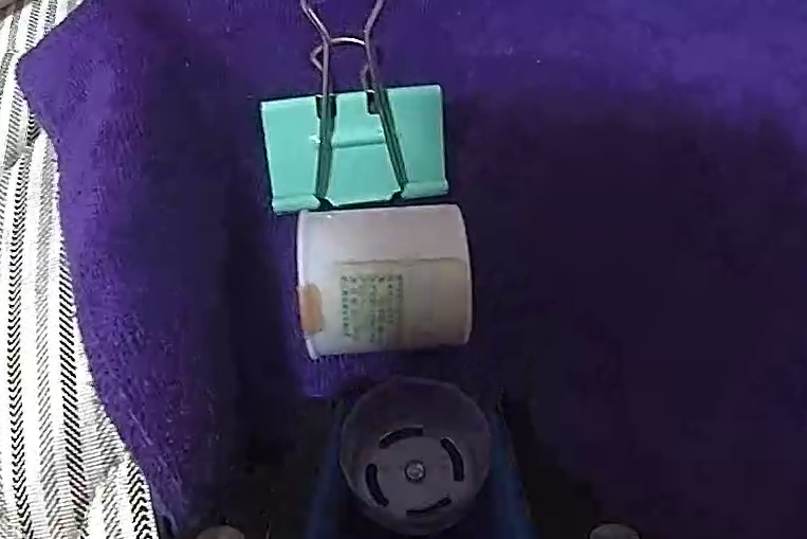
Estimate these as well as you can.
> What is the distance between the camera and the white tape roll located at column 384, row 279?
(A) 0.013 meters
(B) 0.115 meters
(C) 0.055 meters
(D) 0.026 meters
B
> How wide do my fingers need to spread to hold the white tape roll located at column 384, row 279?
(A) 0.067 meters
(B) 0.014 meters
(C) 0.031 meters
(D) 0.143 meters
C
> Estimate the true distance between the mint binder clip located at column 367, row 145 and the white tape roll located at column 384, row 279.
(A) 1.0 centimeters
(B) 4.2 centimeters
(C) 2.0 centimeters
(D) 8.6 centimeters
B
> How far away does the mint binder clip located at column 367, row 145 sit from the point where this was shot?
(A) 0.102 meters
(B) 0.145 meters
B
